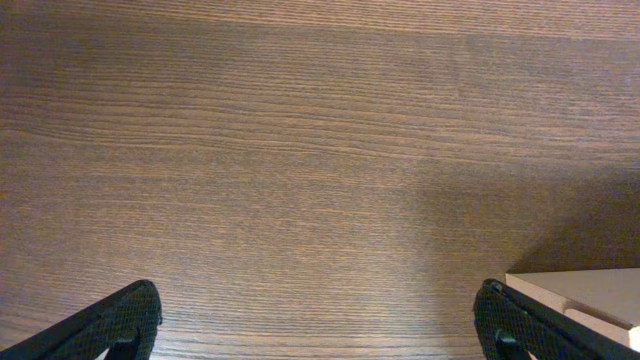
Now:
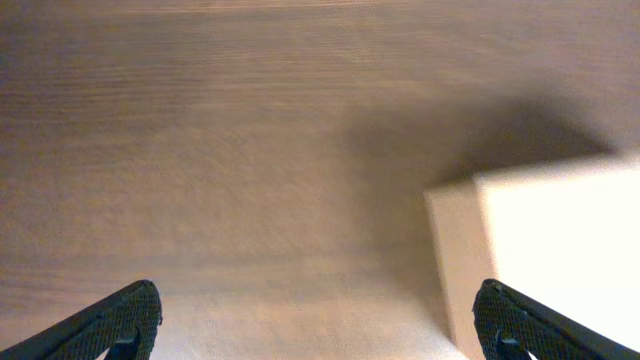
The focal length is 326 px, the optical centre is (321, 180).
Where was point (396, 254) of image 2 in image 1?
[463, 341]
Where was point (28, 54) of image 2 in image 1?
[49, 56]
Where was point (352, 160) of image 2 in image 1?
[423, 226]
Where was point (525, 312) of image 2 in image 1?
on the gripper
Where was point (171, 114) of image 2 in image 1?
[214, 148]
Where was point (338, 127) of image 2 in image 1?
[410, 184]
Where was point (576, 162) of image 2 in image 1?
out of view
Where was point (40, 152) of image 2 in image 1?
[59, 177]
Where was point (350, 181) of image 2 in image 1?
[418, 250]
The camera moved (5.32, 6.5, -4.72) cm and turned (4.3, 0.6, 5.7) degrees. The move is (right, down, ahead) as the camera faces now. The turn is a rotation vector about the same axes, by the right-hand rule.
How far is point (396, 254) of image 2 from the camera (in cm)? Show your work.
In image 1: (463, 341)
Lens distortion: small
With the camera's turn undone = (463, 341) rotated by (-4.3, -0.6, -5.7) degrees = (482, 356)
Shift in y = 356 - 254 = 102 px
Pixels from centre = 356 - 180 = 176 px
Depth = (focal length * move down - pixels from centre * move ahead) / shift = (326 * 6.5 - 176 * (-4.72)) / 102 = (2119 - (-830.72)) / 102 = 2949.72 / 102 = 28.9 cm
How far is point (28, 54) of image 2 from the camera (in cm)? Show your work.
In image 1: (49, 56)
Lens distortion: small
With the camera's turn undone = (49, 56) rotated by (-4.3, -0.6, -5.7) degrees = (40, 109)
Shift in y = 109 - 54 = 55 px
Pixels from centre = 109 - 180 = -71 px
Depth = (focal length * move down - pixels from centre * move ahead) / shift = (326 * 6.5 - (-71) * (-4.72)) / 55 = (2119 - 335.12) / 55 = 1783.88 / 55 = 32.4 cm
